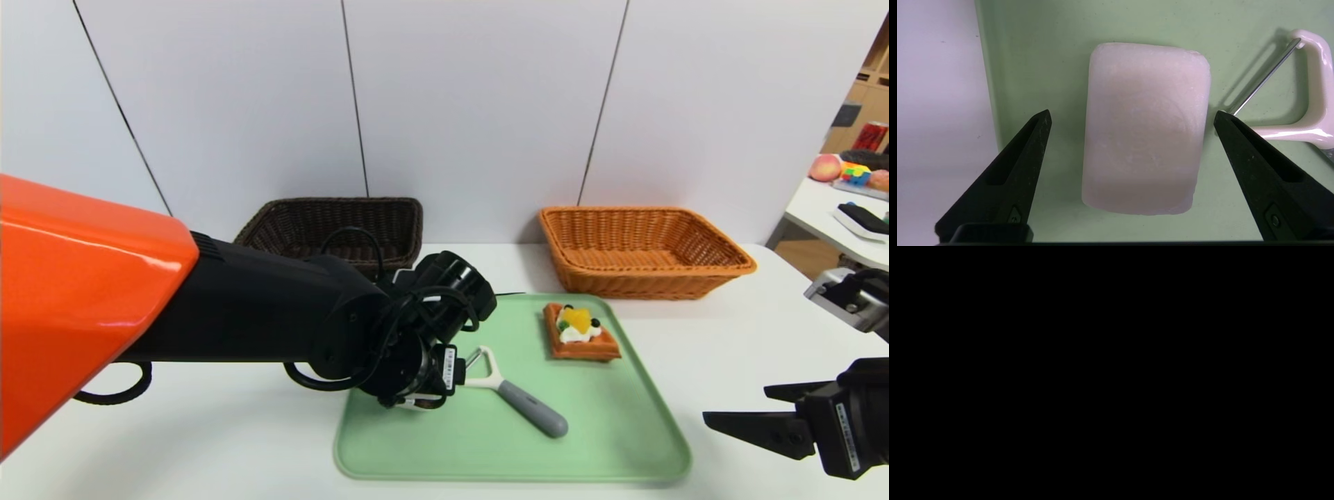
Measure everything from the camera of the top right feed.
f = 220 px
1. How far into the scene is the white soap-like bar seen at (x=1144, y=128), counting from the camera? Measure in mm. No need to be exact. Digits only.
110
2. Judging by the image, how wide do you think the white soap-like bar seen at (x=1144, y=128) is? Measure in mm. No need to be exact. Digits only.
60
3. Give me the longest visible dimension of the white soap-like bar seen at (x=1144, y=128). Measure in mm. No need to be exact. Digits only.
87
